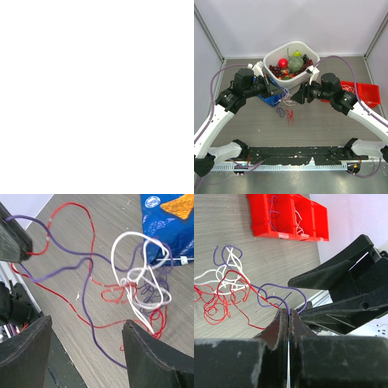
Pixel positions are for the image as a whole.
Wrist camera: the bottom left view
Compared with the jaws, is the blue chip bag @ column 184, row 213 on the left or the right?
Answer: right
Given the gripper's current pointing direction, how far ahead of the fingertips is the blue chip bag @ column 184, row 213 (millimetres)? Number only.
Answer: 283
